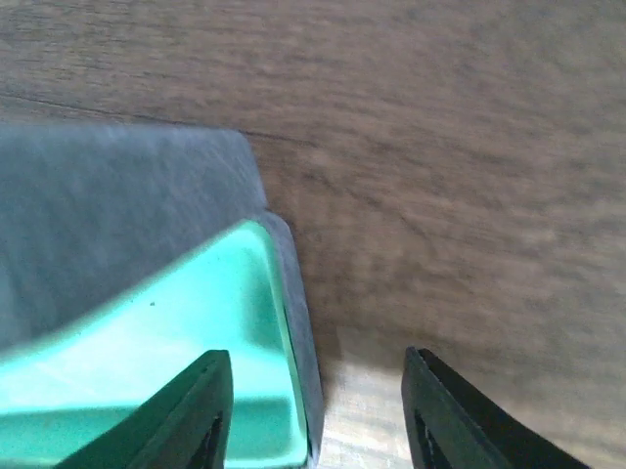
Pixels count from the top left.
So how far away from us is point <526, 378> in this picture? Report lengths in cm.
9.5

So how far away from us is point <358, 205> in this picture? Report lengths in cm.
9.8

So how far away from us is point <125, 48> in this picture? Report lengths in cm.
10.5

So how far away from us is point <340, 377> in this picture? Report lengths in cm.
10.6

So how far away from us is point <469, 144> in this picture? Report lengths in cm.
9.1

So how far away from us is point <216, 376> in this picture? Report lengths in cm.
8.2

